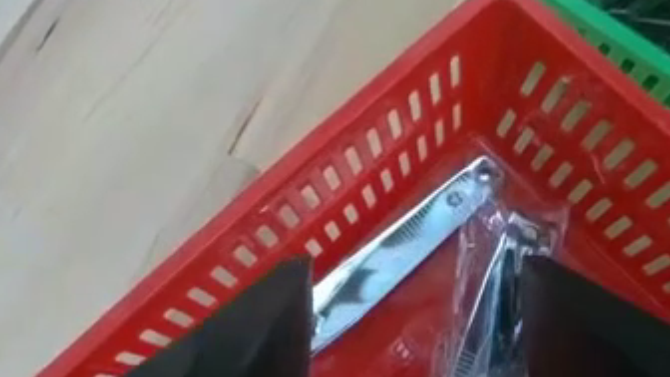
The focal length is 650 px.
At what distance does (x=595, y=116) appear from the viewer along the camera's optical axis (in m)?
0.152

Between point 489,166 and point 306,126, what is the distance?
0.195ft

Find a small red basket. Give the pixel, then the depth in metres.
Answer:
(663, 276), 0.171 metres

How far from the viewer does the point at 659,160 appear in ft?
0.474

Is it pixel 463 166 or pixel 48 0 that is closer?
pixel 463 166

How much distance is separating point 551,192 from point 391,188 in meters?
0.047

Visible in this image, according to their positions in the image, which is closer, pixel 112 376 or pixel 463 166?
pixel 112 376

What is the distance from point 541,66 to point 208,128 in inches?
4.24

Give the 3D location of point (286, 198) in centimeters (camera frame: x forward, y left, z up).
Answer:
(15.1, 1.1, -0.2)

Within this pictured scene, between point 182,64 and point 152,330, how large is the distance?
0.101 metres

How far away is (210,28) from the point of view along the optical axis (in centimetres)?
22.1

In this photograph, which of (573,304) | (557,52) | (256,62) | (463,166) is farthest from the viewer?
(256,62)

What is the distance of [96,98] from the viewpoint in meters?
0.218

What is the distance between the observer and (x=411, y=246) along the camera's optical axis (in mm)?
185

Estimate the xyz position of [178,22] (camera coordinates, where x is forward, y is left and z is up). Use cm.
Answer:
(22.3, 5.3, 5.7)

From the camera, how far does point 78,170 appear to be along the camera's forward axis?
0.695 ft

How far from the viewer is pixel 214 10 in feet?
0.730

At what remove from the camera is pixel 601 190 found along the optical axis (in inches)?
6.65
